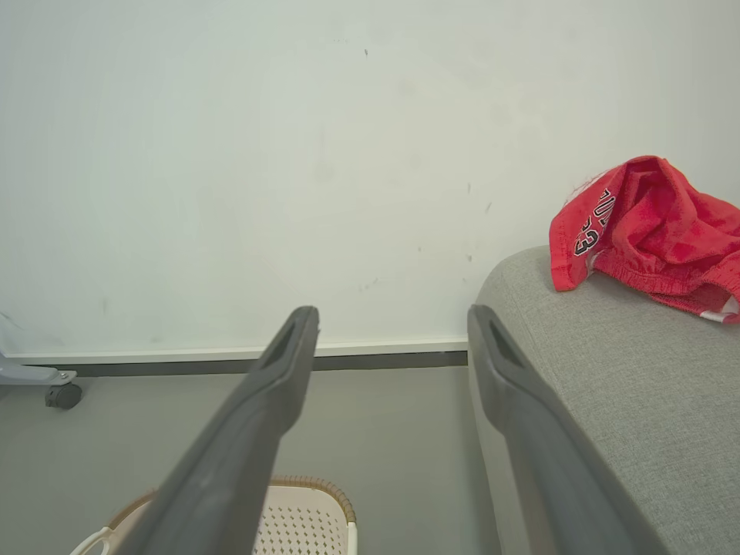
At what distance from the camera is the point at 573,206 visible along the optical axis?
404 millimetres

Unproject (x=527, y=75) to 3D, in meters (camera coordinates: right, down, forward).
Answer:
(0.235, -0.301, 0.553)

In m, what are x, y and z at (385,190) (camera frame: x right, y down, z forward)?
(0.029, -0.149, 0.658)

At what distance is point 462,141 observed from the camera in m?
0.61

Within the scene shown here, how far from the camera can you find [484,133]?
0.60 meters

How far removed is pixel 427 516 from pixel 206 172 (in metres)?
0.67

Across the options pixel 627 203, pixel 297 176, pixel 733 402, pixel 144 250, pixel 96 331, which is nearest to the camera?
pixel 733 402

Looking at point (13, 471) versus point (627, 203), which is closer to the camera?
point (627, 203)

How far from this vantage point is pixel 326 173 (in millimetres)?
659

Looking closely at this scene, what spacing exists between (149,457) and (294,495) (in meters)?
0.40

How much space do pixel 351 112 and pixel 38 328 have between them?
0.86 m

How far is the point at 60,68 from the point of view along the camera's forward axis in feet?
2.10

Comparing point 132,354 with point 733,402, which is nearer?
point 733,402

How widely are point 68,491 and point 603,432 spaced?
0.86 metres

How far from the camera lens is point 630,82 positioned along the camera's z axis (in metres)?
0.53

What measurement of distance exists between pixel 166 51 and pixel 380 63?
326 millimetres

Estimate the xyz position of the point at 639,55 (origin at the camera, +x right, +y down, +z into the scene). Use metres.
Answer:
(0.390, -0.325, 0.517)

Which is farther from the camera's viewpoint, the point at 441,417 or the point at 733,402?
the point at 441,417

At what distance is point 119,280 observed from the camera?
2.648 ft

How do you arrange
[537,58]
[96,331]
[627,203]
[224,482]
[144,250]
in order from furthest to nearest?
[96,331] > [144,250] > [537,58] > [627,203] > [224,482]

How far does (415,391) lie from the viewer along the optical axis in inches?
29.61

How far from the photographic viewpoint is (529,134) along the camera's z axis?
1.925 ft

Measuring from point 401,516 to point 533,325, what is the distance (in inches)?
14.60
